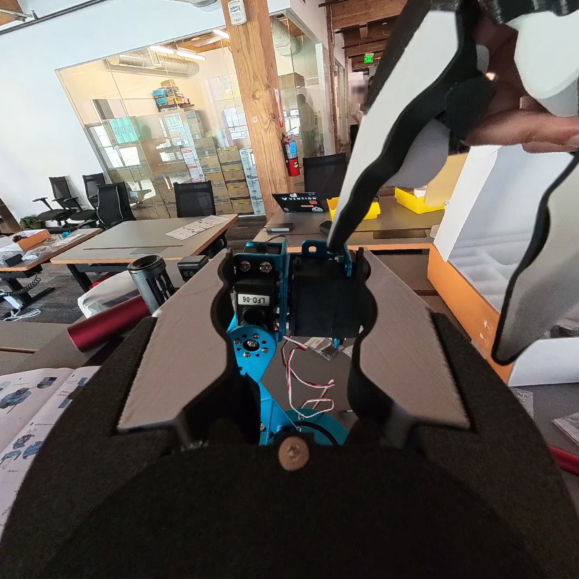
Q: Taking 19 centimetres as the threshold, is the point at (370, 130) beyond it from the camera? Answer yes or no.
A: No.
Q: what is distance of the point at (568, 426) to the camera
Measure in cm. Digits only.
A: 31.8
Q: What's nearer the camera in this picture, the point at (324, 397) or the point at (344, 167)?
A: point at (324, 397)
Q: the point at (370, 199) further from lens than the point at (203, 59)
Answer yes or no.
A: No.
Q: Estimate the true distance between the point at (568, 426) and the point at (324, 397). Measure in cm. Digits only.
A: 28.8
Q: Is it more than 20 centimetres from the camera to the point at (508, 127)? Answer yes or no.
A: No.
